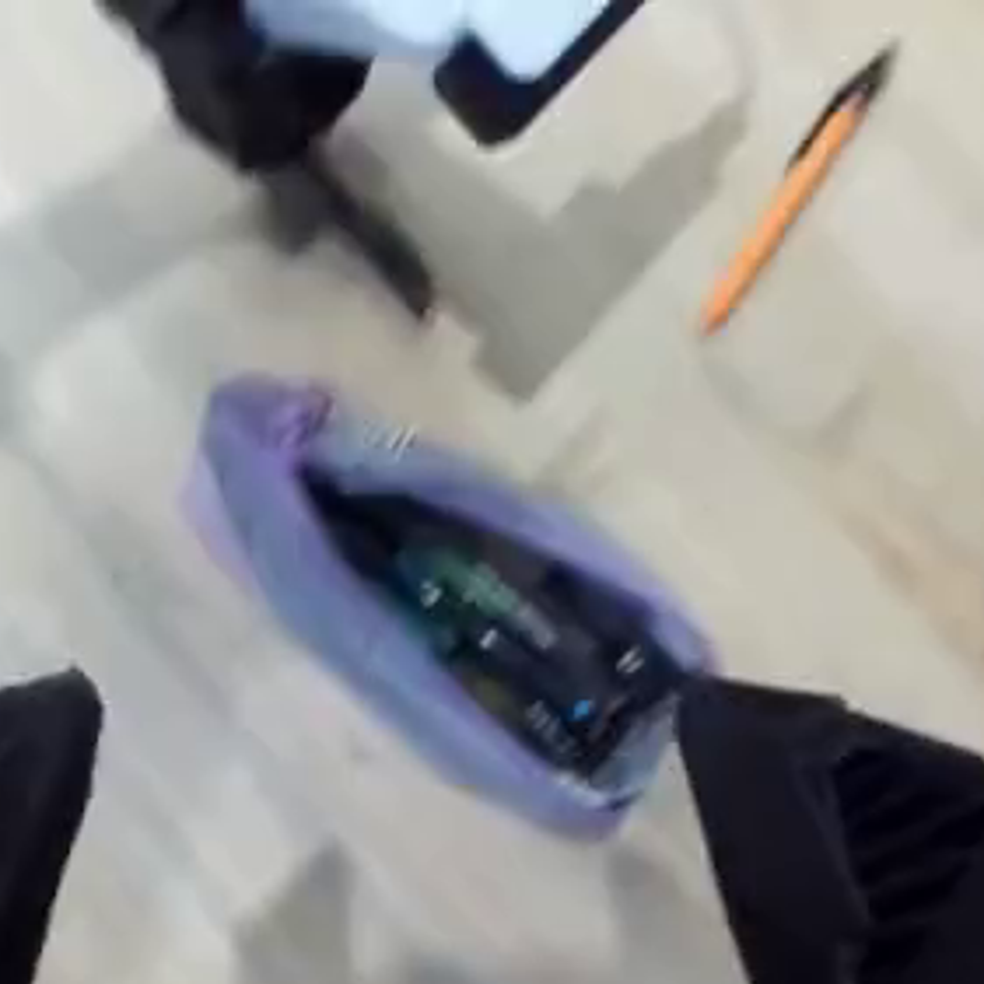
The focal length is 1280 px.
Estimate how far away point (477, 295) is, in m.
0.543
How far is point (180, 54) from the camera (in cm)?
43.2
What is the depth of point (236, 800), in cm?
51.0
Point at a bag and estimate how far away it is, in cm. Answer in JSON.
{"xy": [449, 614], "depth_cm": 48.7}
